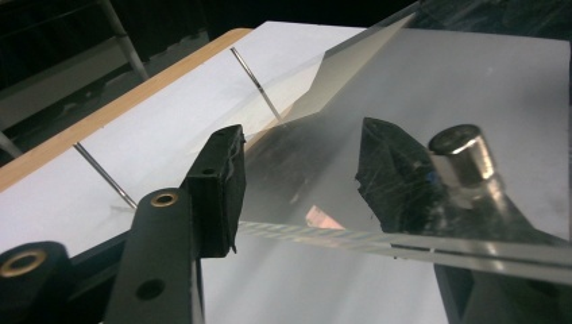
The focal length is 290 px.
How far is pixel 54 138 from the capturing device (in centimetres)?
44.1

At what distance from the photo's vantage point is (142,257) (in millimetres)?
61

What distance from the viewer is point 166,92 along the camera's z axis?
0.458 meters

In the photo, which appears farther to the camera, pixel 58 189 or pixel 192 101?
pixel 192 101

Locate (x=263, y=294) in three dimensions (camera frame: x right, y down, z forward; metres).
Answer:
(-0.016, 0.094, 0.207)

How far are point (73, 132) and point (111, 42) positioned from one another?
58.06 inches

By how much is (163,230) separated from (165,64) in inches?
98.04

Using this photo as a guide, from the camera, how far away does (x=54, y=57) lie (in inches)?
56.88

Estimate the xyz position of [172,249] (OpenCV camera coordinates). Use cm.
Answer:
(-2.4, 1.9, 6.3)

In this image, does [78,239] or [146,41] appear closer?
[78,239]

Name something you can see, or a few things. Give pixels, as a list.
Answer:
- short metal peg (463, 154)

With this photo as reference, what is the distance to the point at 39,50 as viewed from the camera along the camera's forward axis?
4.564 feet

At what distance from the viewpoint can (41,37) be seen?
1.383 m

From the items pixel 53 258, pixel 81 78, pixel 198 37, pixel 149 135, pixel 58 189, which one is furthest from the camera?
pixel 198 37

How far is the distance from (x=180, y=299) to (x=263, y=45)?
54.7cm

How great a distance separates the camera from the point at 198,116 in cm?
39.1

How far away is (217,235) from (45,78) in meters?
1.811

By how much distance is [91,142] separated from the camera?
0.382m
